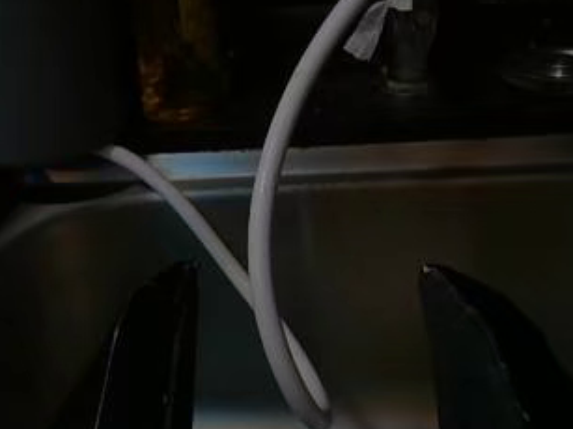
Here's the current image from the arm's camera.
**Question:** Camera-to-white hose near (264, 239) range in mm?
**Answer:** ~345 millimeters

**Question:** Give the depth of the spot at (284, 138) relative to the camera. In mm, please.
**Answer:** ~355 millimeters

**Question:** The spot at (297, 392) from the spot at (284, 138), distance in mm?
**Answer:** ~120 millimeters

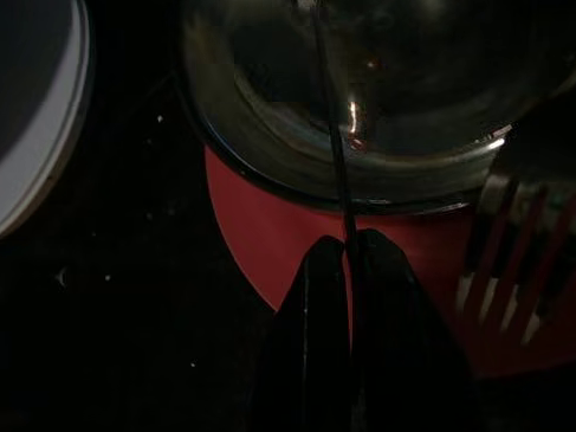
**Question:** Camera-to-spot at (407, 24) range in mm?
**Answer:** ~165 millimeters

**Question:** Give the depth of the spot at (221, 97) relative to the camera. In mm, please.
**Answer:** ~181 millimeters

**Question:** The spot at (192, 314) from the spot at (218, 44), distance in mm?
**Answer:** ~127 millimeters

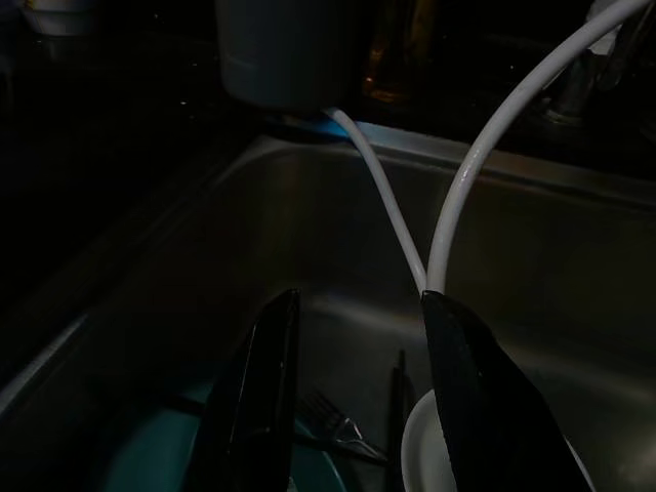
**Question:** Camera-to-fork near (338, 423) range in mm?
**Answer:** ~384 millimeters

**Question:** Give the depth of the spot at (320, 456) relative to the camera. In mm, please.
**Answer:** ~307 millimeters

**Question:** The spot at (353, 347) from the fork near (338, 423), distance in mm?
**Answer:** ~79 millimeters

